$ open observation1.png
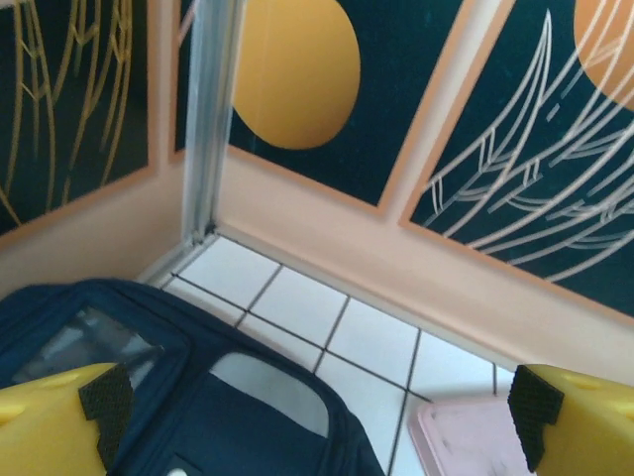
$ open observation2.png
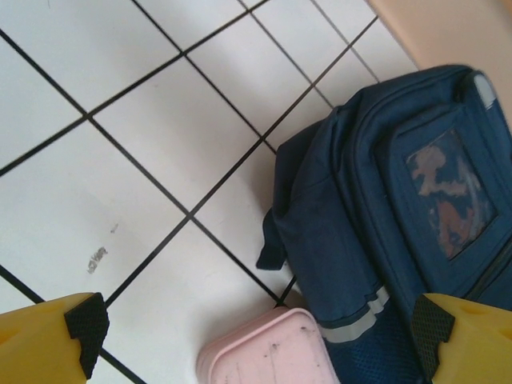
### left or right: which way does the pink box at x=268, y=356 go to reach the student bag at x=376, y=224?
right

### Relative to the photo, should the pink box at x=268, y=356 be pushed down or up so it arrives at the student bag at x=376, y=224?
up

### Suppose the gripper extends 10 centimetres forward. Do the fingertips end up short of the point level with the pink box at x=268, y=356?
no

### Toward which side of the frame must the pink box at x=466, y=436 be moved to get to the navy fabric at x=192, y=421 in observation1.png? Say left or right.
left

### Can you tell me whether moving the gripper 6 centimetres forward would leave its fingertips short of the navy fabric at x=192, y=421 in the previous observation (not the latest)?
yes

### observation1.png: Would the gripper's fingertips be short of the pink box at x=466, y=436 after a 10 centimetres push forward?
yes

